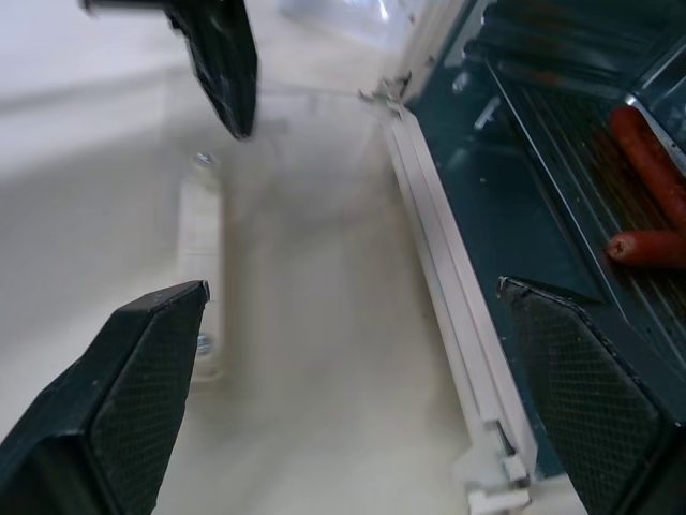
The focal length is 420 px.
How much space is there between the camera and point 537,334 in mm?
86

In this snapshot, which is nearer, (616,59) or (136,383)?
(136,383)

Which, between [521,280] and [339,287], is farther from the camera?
[339,287]

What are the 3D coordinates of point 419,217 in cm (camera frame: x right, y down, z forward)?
(4.3, -2.1, 22.4)

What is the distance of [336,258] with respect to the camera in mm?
242

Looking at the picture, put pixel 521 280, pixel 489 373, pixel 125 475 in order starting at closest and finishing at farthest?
pixel 125 475 < pixel 521 280 < pixel 489 373

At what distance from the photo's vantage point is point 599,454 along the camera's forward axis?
66 millimetres

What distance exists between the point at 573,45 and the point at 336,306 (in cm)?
25.3

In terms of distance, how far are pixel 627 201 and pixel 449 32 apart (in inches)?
5.95

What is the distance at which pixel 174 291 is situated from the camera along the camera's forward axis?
0.092m

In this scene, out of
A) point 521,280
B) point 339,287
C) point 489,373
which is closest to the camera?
point 521,280

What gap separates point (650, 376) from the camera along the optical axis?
60mm

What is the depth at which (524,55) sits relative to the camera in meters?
0.288

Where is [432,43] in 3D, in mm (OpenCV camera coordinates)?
(59, -133, 261)

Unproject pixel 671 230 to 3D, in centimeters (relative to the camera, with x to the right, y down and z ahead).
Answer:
(18.7, -1.5, 23.4)

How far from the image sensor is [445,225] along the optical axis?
0.213 metres

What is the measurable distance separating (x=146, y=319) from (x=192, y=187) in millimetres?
159

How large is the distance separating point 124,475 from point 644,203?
306 millimetres

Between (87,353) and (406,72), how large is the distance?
0.261 metres

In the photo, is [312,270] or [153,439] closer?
[153,439]

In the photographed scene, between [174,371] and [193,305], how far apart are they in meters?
0.017

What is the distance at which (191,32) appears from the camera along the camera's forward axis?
17.8 cm

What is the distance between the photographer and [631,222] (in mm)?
246
